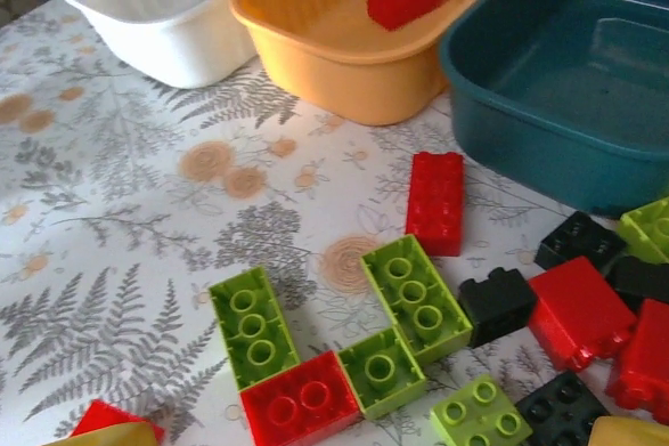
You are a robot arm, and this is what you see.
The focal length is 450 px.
**To get the red lego at <434, 219> onto the lime green oblong brick at <257, 337>, is the required image direction down or up?**
down

**I need the lime green oblong brick at <257, 337> at the orange container at <373, 74>. Do I move it left or right in the picture?**
right

**From the camera's view, to reach the lime green oblong brick at <257, 337>, which way must the teal container at <594, 102> travel horizontally?**
left

